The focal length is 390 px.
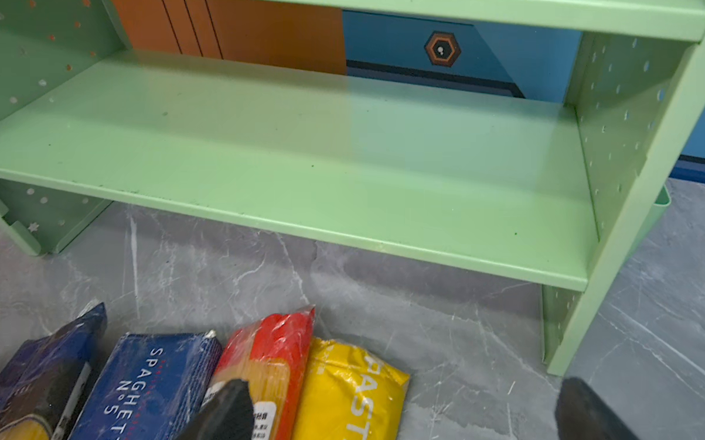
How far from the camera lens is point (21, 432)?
29.9 centimetres

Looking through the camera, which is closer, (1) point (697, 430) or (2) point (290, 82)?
(1) point (697, 430)

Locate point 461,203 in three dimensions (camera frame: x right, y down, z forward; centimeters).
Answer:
(7.9, -1.2, 27.6)

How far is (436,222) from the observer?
0.876 ft

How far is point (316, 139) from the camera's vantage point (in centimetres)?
33.9

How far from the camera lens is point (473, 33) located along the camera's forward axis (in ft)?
1.470

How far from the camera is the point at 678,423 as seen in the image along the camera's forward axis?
11.19 inches

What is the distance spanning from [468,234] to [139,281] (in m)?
0.328

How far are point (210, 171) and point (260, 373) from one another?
144mm

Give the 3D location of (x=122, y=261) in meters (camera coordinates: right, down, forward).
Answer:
(-0.228, 0.035, 0.444)

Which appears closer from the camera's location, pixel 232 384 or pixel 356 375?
pixel 232 384

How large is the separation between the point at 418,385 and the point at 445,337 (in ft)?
0.149

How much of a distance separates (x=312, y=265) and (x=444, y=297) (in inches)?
5.29

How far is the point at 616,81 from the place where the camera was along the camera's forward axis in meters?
0.235

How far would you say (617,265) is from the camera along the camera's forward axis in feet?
0.685

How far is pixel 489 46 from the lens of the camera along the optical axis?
451 mm

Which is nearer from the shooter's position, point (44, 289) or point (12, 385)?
point (12, 385)

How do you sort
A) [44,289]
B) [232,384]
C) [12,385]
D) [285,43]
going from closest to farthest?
[232,384]
[12,385]
[44,289]
[285,43]

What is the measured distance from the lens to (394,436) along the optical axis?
29.5cm

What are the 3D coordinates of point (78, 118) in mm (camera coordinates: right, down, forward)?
(-241, -88, 384)

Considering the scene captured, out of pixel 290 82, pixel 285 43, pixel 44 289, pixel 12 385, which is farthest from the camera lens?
pixel 285 43

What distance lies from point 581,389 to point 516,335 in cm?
28.3

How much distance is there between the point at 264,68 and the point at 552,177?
0.309m
